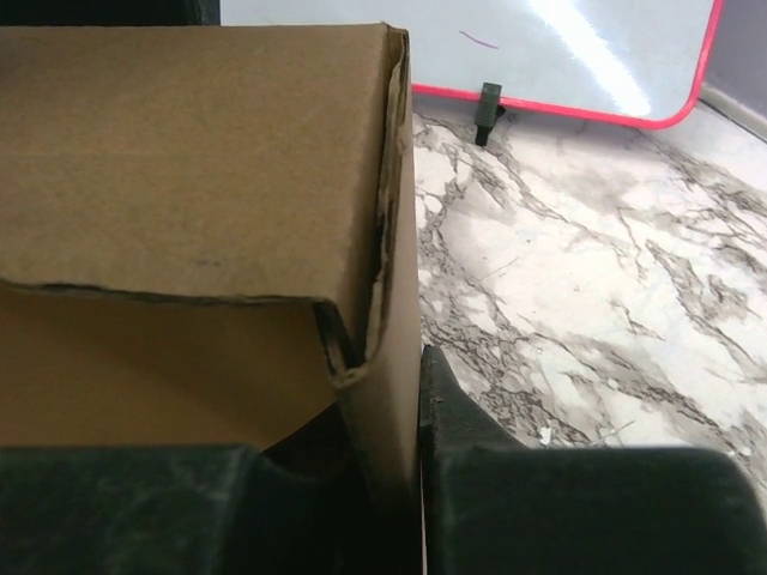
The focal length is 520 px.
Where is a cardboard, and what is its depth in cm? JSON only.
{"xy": [170, 227], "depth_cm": 5.3}
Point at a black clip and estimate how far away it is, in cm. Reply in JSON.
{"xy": [488, 110], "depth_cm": 35.9}
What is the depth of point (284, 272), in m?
0.05
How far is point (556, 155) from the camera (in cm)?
37.6
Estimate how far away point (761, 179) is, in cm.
37.1
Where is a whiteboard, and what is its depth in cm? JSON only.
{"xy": [587, 59], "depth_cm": 35.6}
